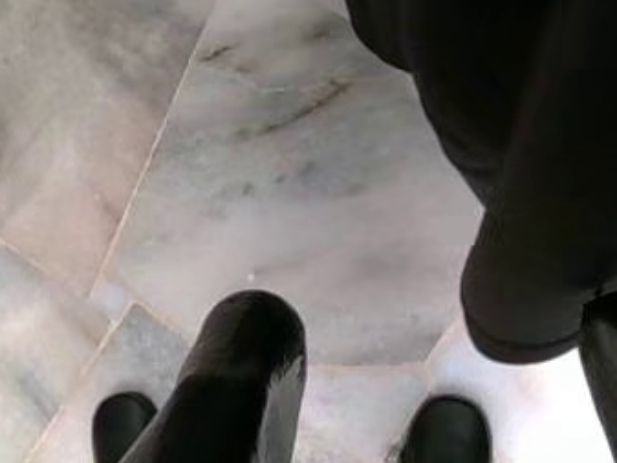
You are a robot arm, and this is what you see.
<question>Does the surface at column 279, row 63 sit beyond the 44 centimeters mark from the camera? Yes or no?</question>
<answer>yes</answer>
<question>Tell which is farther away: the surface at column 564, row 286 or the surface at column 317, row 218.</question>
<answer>The surface at column 317, row 218 is more distant.</answer>
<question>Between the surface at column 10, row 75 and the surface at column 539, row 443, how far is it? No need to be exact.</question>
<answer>I'd say 61 centimeters.</answer>
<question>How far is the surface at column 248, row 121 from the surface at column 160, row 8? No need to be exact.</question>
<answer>Around 14 centimeters, point to point.</answer>
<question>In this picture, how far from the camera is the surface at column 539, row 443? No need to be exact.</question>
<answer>Approximately 59 centimeters.</answer>
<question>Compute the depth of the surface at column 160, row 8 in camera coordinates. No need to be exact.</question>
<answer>Its depth is about 71 centimeters.</answer>
